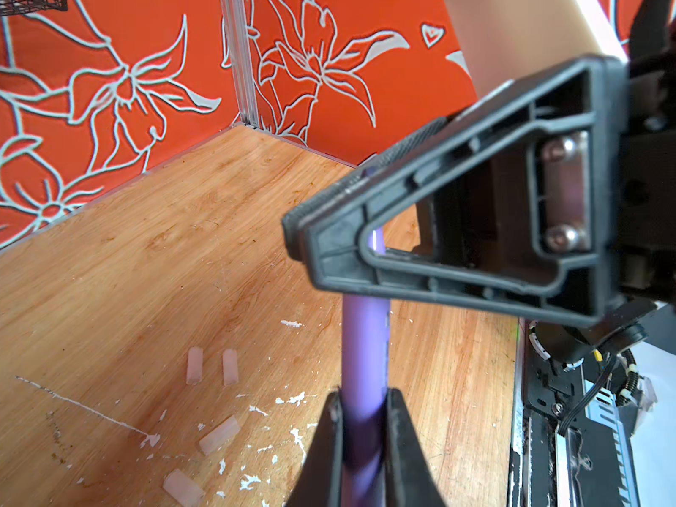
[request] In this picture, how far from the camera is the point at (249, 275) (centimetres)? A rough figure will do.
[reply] Around 44 centimetres
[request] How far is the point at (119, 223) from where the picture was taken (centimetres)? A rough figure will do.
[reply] Around 49 centimetres
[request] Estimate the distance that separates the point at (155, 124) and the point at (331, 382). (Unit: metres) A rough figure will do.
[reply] Around 0.59 metres
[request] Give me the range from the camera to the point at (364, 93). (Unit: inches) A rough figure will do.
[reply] Around 24 inches
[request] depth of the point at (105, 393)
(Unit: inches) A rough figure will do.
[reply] Around 13 inches
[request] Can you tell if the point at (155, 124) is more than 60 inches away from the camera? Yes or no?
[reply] No
